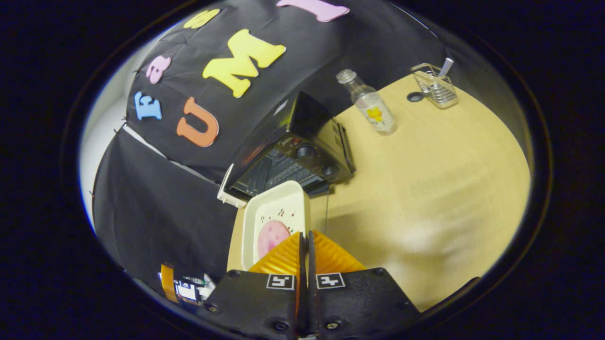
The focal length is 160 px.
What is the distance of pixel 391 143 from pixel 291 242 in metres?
0.328

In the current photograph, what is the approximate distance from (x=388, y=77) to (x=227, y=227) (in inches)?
60.79

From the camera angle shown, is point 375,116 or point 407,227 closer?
point 407,227

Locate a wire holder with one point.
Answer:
(435, 85)

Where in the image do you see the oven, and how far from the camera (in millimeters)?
(302, 151), 274 millimeters

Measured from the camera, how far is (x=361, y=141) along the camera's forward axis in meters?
0.395

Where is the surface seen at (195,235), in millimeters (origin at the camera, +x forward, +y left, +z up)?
(881, 853, -558)

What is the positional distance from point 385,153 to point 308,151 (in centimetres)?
18.5

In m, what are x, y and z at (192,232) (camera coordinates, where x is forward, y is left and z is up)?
(0.877, 0.874, -0.528)

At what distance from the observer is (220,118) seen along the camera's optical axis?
0.659 metres

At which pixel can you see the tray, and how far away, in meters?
(276, 203), 0.214 meters

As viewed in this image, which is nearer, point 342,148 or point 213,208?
point 342,148

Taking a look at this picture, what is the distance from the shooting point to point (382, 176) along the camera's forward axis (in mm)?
294

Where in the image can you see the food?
(270, 236)

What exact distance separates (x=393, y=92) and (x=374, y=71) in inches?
7.60

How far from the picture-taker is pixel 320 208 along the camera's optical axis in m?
0.388

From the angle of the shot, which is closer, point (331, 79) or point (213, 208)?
point (331, 79)

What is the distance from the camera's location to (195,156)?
0.807 m

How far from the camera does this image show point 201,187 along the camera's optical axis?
94.5 cm

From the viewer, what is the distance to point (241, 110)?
639mm

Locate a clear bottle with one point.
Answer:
[368,101]

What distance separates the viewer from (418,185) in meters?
0.220
